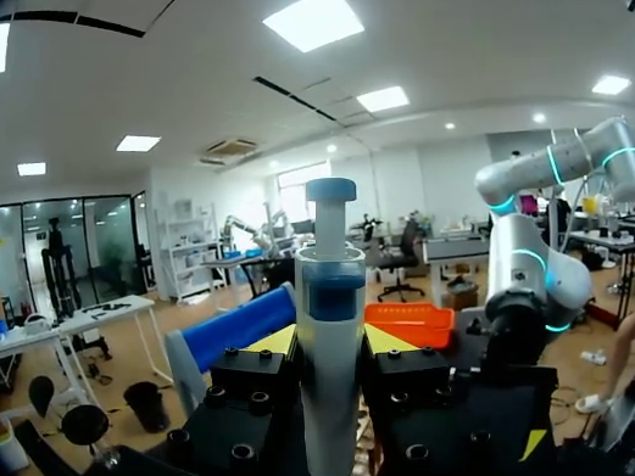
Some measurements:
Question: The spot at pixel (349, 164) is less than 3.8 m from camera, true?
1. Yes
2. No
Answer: 2

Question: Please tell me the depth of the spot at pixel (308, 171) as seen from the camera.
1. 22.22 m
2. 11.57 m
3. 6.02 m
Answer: 3

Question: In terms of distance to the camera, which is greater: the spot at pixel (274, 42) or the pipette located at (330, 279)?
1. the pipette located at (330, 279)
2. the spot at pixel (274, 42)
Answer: 2

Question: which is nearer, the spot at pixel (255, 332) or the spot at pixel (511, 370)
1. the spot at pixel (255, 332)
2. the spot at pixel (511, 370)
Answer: 2

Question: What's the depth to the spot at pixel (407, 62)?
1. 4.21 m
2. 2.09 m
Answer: 2

